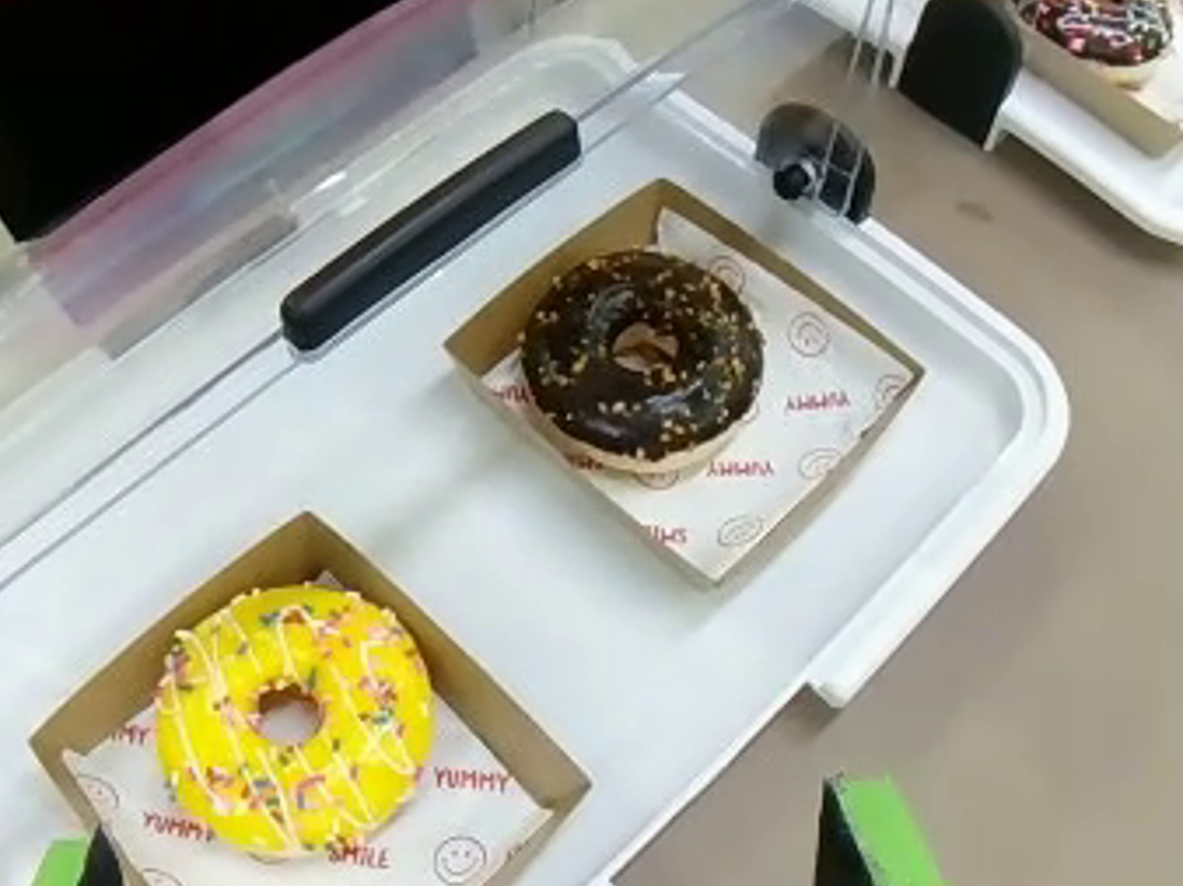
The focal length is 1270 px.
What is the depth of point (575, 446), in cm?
47.3
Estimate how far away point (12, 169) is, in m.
0.870
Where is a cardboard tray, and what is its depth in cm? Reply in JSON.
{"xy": [302, 551], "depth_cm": 45.4}
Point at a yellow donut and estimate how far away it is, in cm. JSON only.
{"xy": [323, 642], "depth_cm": 41.8}
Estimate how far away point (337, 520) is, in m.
0.481
